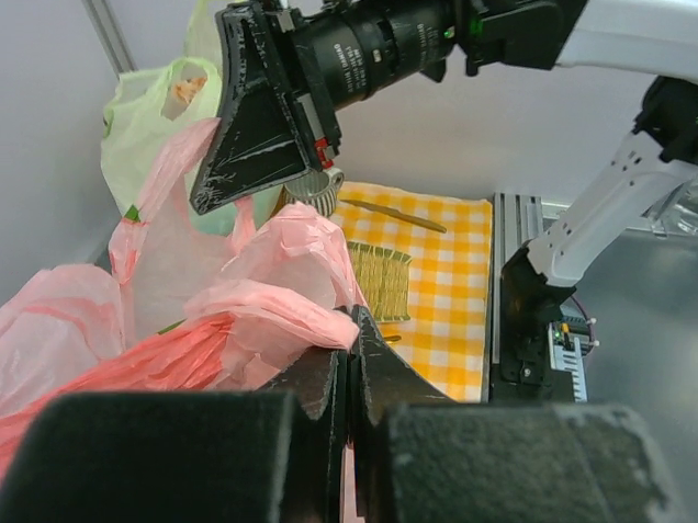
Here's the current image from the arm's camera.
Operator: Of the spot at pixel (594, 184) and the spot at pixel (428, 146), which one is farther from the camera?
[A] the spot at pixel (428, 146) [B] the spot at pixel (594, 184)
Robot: A
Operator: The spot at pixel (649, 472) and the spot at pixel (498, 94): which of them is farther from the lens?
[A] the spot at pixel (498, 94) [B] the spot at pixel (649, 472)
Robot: A
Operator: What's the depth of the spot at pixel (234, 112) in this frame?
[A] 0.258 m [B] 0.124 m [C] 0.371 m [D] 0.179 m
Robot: A
